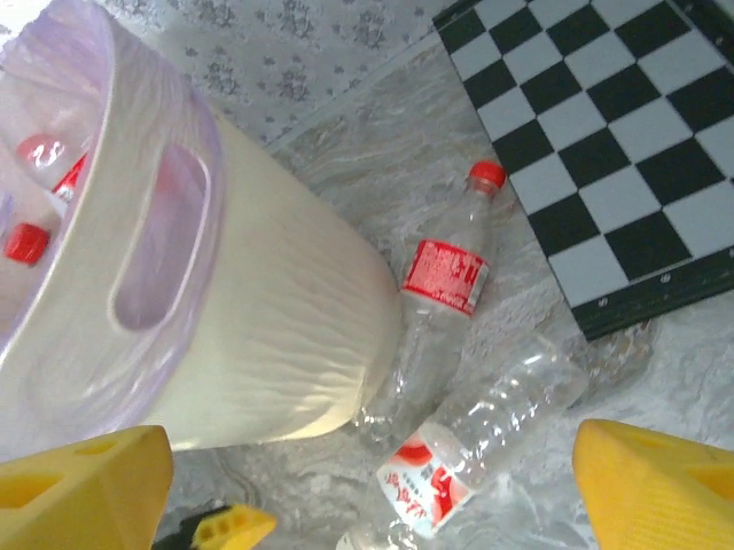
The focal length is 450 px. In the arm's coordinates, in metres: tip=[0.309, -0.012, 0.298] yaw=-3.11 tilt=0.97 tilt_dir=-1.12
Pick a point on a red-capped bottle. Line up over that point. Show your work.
Red-capped bottle: pixel (440, 287)
Spot straight below the gripper: (577, 459)
Error right in the picture ≈ -0.067 m
Error up in the picture ≈ 0.127 m
Picture right, in the arm's axes = (cos(yaw), sin(yaw)) = (cos(-3.11), sin(-3.11)) = (-1.000, -0.032)
Picture up, in the arm's axes = (-sin(yaw), cos(yaw)) = (0.032, -1.000)
Move = error right × picture right + error up × picture up = -0.067 × (-1.000, -0.032) + 0.127 × (0.032, -1.000) = (0.071, -0.125) m
Goal = tip + move = (0.309, -0.012) + (0.071, -0.125) = (0.380, -0.137) m
Length of the move = √(0.071² + (-0.125)²) = 0.144 m
Already lined up (within 0.02 m)? 0.144 ≥ 0.02, so no
